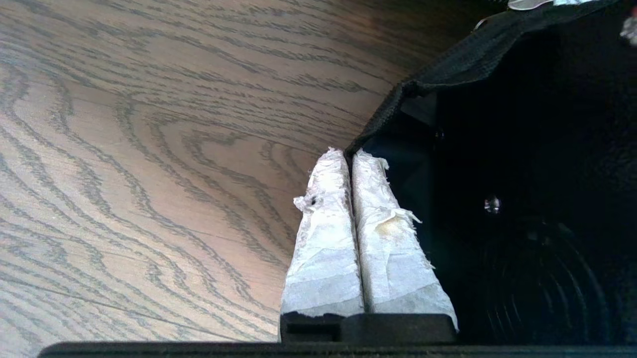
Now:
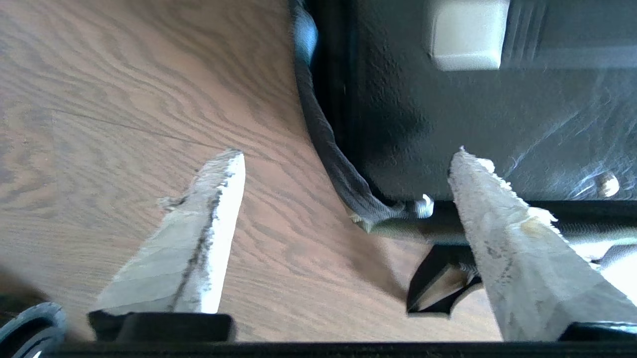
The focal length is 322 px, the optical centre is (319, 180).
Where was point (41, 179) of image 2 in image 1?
out of view
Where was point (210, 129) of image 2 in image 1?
[223, 308]
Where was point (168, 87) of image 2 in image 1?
[167, 247]
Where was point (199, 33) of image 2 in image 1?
[225, 176]
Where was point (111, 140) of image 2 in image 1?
[60, 322]
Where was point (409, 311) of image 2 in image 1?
out of view
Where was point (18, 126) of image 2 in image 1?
out of view
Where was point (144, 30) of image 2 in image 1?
[142, 168]
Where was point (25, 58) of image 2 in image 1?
out of view
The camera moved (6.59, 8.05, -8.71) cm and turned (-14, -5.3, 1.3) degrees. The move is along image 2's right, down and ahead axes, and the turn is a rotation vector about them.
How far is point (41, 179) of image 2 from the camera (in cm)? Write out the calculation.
Match in image 1: out of view, so can't triangulate
Estimated depth ≈ 33.9 cm
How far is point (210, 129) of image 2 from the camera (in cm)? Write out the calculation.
Match in image 1: (223, 308)
Lens distortion: small
With the camera's turn undone = (223, 308) rotated by (14, 5.3, -1.3) degrees = (261, 223)
Disparity in y = 223 − 129 = 94 px
Pixels from centre = 223 − 180 = 43 px
Depth = (focal length × move down − pixels from centre × move ahead) / disparity = (322 × 8.05 − 43 × (-8.71)) / 94 = (2592.1 − (-374.53)) / 94 = 2966.63 / 94 = 31.6 cm
